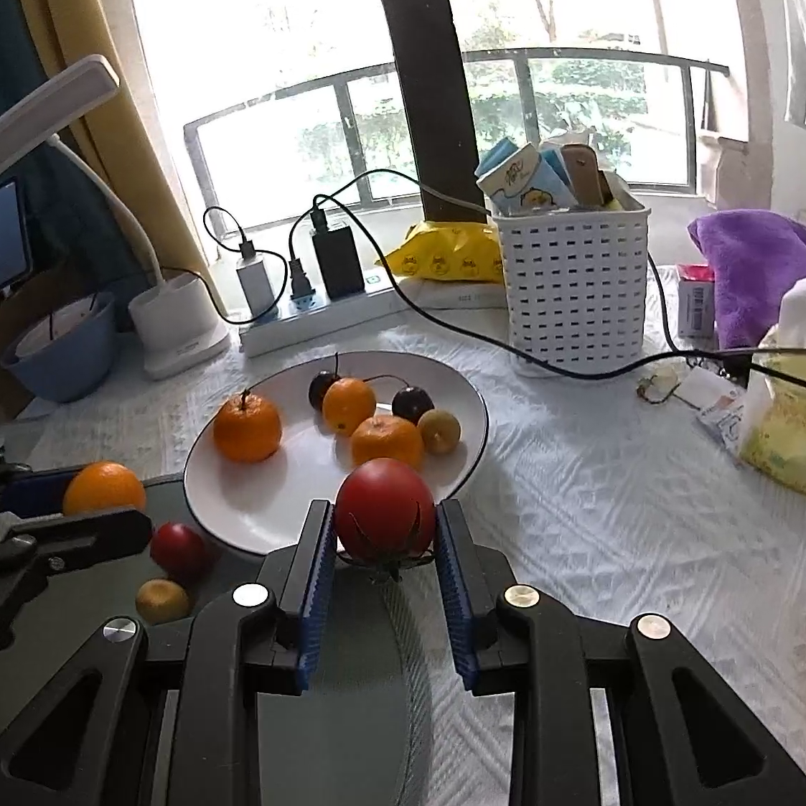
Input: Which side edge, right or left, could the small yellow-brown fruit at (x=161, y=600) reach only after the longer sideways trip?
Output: right
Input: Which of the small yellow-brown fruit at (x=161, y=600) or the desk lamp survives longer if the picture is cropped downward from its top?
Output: the small yellow-brown fruit
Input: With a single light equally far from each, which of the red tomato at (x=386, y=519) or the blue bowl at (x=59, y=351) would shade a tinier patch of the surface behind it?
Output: the red tomato
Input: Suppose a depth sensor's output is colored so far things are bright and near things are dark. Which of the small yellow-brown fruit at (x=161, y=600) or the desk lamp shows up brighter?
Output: the desk lamp
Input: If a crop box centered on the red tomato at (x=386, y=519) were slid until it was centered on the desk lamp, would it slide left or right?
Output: left
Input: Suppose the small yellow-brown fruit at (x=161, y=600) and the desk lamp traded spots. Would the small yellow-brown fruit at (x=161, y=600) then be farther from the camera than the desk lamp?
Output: yes
